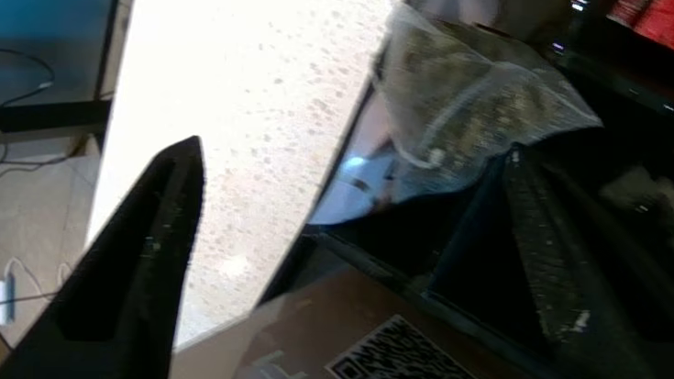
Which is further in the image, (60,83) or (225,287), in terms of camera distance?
(60,83)

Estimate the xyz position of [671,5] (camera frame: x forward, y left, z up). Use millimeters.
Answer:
(161, -87, 48)

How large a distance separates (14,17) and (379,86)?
168.5 cm

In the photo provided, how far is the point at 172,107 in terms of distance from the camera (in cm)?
36.5

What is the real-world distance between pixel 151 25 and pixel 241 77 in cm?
8.4

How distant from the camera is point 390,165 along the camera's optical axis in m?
0.180

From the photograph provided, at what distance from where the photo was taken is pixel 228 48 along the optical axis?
33.0 cm

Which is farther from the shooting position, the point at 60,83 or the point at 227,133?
the point at 60,83

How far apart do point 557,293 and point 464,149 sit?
5.4 cm

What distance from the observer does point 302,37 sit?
299 mm

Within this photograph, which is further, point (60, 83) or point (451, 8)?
point (60, 83)

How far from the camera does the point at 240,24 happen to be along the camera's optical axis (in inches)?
12.69

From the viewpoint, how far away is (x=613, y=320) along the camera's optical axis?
0.291 feet

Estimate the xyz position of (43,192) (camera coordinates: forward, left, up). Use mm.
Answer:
(2056, 1026, -9)

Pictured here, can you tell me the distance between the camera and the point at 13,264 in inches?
90.35

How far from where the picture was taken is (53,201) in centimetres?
204.3

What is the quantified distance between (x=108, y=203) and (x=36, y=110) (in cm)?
102.1

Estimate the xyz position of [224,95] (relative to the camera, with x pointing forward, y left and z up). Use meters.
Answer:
(0.337, 0.063, 0.053)

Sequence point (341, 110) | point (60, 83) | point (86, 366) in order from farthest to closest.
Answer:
1. point (60, 83)
2. point (341, 110)
3. point (86, 366)

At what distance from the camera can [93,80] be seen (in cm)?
182.7

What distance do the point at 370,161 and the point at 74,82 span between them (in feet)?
5.978

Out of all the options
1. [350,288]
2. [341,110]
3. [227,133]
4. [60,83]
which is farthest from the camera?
[60,83]

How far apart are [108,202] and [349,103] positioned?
0.225m
